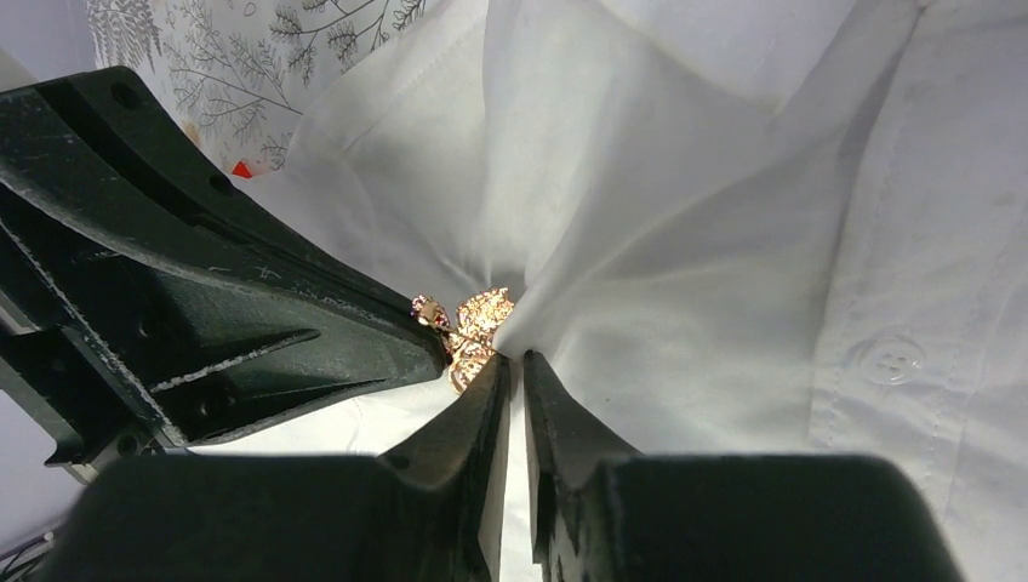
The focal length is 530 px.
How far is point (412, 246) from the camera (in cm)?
20.2
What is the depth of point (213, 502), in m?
0.032
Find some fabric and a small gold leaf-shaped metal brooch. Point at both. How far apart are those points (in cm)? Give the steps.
Fabric: at (734, 194), depth ≈ 12.1 cm
Small gold leaf-shaped metal brooch: at (486, 308), depth ≈ 15.3 cm
Difference across the image ≈ 6.5 cm
Depth difference = 15.3 − 12.1 = 3.2 cm
Total distance = √(difference across the image² + depth difference²) = √(6.5² + 3.2²) = 7.2 cm
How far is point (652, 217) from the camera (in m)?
0.133
